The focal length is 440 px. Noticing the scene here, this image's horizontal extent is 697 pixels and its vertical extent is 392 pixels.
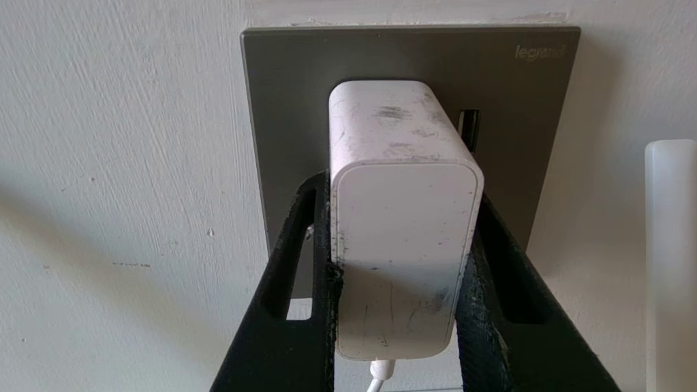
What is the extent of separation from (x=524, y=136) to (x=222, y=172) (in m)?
0.092

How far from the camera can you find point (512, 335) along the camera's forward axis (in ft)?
0.249

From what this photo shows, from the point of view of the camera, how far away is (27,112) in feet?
0.436

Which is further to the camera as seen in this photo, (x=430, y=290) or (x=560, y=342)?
(x=430, y=290)

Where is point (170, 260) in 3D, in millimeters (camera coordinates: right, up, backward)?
(-63, -23, -159)

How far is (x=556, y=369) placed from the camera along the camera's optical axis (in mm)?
70

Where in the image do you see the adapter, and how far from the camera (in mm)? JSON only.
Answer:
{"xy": [402, 228], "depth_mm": 95}

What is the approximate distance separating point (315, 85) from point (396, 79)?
0.022 meters

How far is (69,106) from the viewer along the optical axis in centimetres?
13.2

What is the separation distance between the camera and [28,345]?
17.9 cm

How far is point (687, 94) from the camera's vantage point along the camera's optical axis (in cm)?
13.1

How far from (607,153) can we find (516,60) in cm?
4.8

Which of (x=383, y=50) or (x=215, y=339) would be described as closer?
(x=383, y=50)

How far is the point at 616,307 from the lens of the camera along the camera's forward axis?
0.171 meters

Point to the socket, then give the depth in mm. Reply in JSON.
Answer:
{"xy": [405, 65], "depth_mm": 119}

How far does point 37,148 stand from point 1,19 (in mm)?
37

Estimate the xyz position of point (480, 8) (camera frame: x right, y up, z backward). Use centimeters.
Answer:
(3.5, 5.0, -11.9)

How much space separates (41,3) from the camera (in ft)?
0.390

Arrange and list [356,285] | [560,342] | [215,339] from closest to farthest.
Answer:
[560,342] < [356,285] < [215,339]
